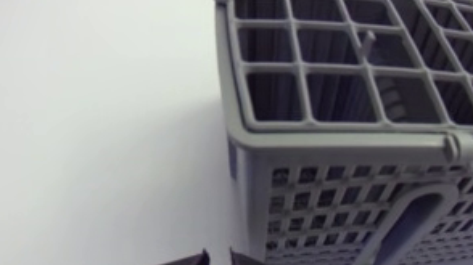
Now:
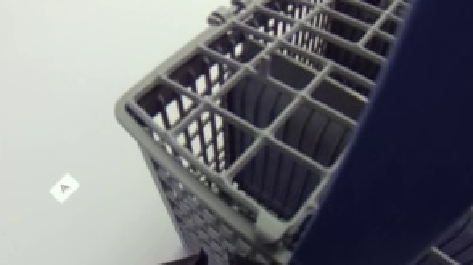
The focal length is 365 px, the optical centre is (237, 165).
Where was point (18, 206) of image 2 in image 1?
[187, 81]
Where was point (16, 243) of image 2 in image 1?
[178, 107]
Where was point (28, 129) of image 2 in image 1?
[207, 31]
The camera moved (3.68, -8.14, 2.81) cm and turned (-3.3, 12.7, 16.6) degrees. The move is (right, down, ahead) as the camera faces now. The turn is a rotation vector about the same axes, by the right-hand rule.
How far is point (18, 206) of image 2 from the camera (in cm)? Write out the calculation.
Same point in image 1: (187, 81)
Lens distortion: too large to triangulate
Estimated depth ≈ 21.1 cm
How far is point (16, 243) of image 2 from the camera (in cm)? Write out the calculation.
Same point in image 1: (178, 107)
Lens distortion: too large to triangulate
Estimated depth ≈ 19.8 cm
